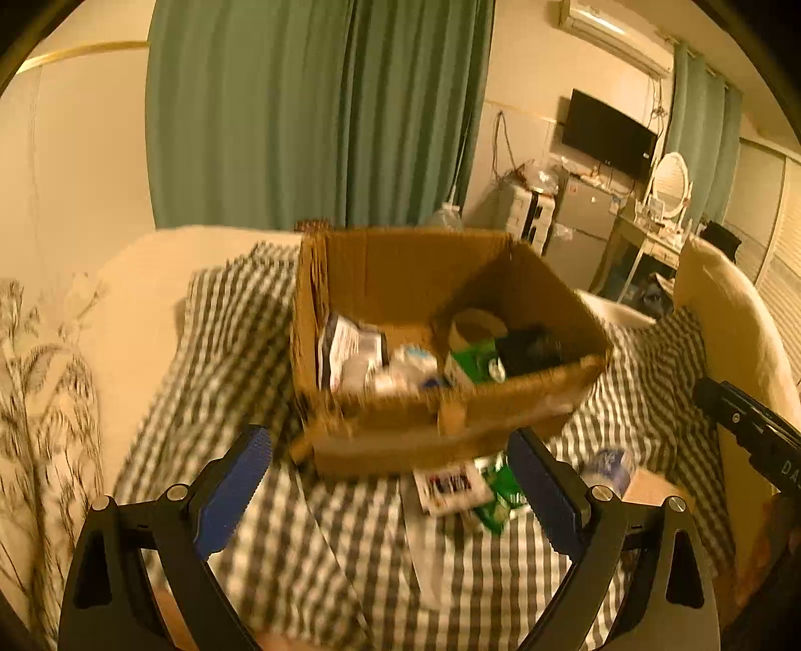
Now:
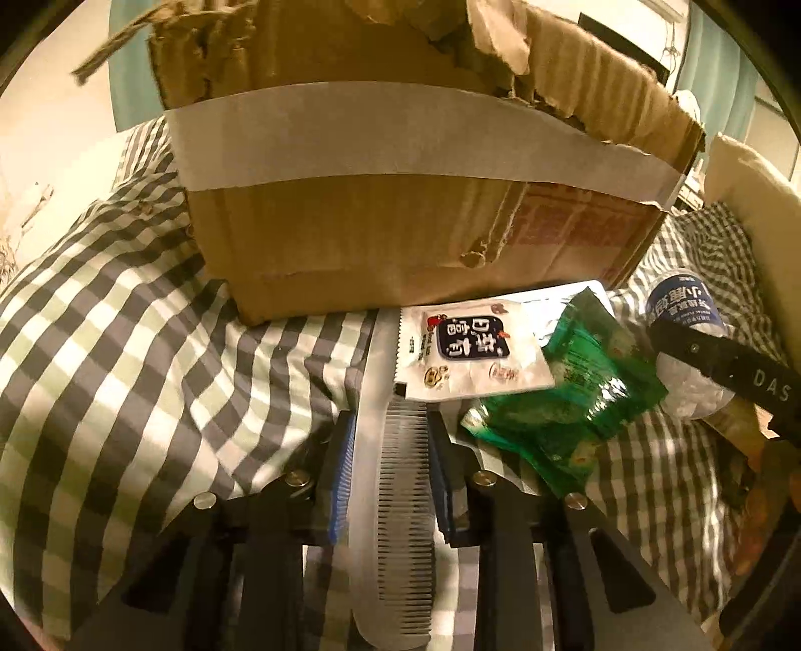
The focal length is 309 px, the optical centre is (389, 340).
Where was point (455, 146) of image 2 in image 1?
[435, 437]
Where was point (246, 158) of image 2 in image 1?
[352, 447]
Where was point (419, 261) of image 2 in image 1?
[420, 461]
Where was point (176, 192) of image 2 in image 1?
[269, 383]
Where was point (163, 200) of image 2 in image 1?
[264, 393]
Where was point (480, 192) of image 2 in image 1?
[447, 443]
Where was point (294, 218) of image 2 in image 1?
[368, 458]
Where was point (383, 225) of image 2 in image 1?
[404, 456]
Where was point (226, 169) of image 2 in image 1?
[343, 448]
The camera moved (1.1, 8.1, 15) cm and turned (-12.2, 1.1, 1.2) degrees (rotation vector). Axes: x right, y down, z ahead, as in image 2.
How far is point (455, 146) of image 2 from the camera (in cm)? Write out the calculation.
In image 1: (435, 437)
Lens distortion: too large to triangulate
Estimated depth ≈ 7.8 cm
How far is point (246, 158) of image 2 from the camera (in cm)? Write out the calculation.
In image 1: (352, 447)
Lens distortion: too large to triangulate
Estimated depth ≈ 6.9 cm
